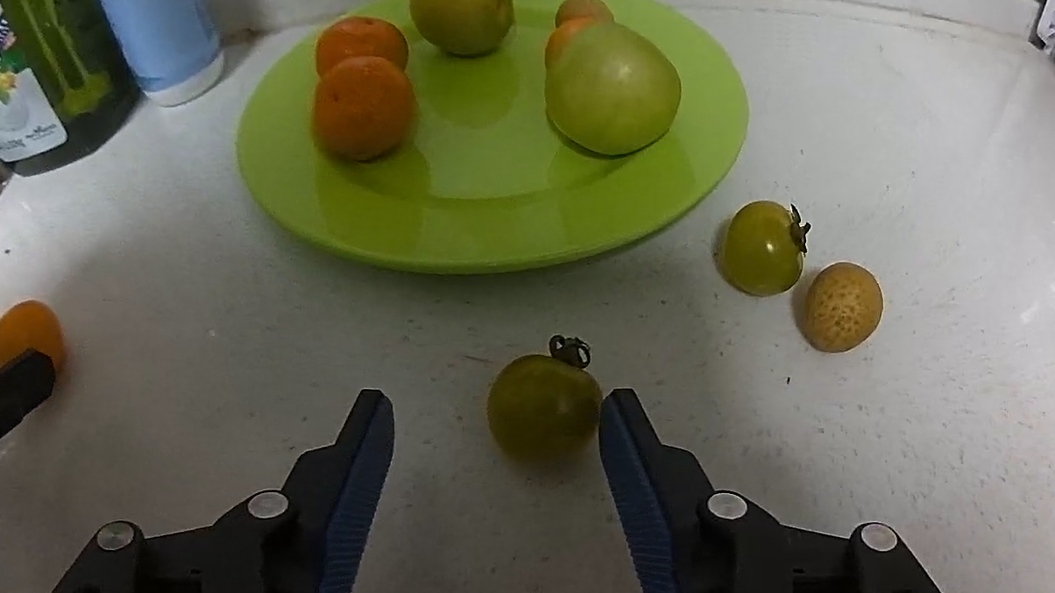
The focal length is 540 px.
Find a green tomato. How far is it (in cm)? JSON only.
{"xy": [543, 408], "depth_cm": 12.3}
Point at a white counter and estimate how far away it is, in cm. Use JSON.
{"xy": [883, 487], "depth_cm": 11.7}
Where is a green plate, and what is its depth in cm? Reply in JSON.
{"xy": [489, 233], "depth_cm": 17.2}
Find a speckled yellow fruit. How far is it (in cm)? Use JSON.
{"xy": [839, 307], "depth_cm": 13.5}
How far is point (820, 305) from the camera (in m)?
0.140
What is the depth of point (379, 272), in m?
0.184
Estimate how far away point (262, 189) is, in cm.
18.8
